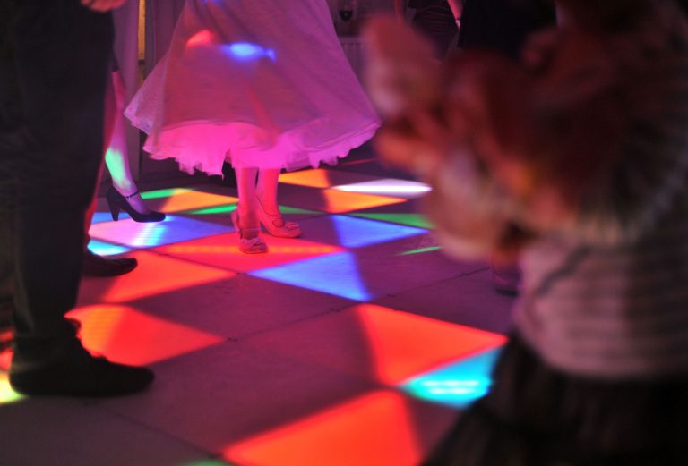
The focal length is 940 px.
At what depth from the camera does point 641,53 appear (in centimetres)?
83

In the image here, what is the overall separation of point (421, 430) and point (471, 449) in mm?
825

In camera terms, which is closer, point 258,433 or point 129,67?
point 258,433

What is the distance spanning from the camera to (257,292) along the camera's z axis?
105 inches

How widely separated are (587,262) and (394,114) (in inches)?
8.9

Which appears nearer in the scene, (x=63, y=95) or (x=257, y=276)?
(x=63, y=95)

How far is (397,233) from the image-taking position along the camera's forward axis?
3.45 meters

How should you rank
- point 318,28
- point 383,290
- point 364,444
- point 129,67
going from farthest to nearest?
point 129,67
point 318,28
point 383,290
point 364,444

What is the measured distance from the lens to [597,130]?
776 mm

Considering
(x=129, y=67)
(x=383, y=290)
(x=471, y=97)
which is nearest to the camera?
(x=471, y=97)

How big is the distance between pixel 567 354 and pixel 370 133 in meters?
2.42

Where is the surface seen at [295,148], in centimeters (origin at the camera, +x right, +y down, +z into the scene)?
(-16, -28, 313)

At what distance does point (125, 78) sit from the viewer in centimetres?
377

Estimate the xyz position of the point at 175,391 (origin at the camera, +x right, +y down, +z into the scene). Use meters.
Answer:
(-0.35, 0.33, 1.95)

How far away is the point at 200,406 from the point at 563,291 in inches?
44.5

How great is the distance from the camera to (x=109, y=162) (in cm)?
324

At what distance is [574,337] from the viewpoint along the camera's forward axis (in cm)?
89

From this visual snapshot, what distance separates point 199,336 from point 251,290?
1.39 ft

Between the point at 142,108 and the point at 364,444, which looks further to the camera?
the point at 142,108

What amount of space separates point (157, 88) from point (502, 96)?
2559 mm

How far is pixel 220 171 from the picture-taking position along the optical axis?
3137mm

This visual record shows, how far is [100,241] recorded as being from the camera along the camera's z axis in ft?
10.7

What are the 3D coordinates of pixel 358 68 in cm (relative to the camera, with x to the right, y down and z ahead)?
(9, -104, 588)
